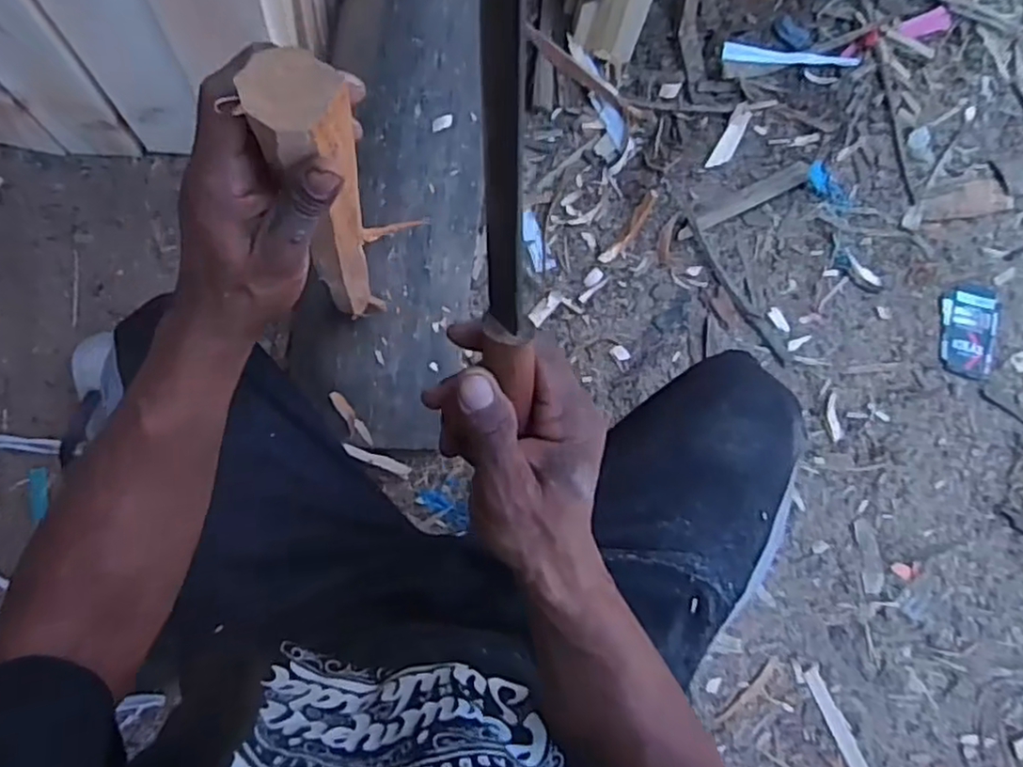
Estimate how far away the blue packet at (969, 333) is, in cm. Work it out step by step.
Edge pixels: (970, 286), (969, 379)
True span ≈ 11.9 cm
Span in pixels = √((970 − 969)² + (379 − 286)²) = 93 px
Focal length ≈ 690 px
Distance from the camera = focal length × true span / span in pixels = 690 × 11.9 / 93 = 88.3 cm
